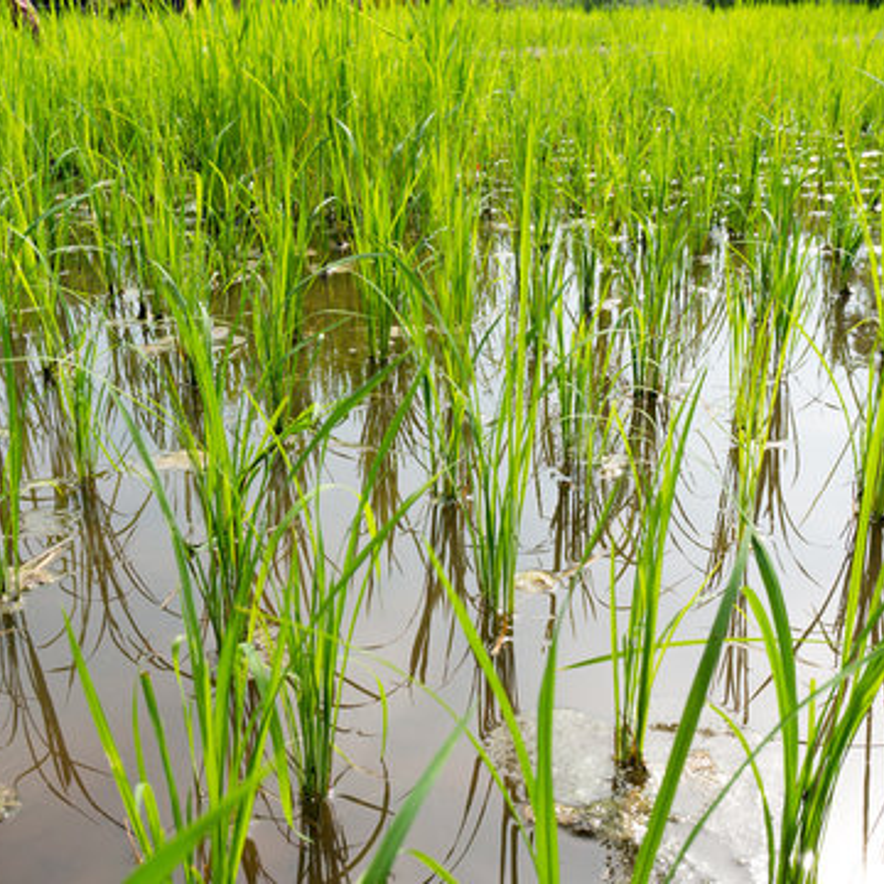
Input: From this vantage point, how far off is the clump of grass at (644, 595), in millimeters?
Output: 1172 mm
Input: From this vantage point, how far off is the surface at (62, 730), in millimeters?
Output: 1265 mm
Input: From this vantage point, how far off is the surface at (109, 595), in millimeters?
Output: 1456 mm
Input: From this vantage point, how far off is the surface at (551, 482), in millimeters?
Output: 1690 mm
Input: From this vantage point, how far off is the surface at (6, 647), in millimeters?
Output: 1369 mm
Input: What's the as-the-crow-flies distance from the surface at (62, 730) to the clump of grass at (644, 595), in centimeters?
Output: 49.1 cm
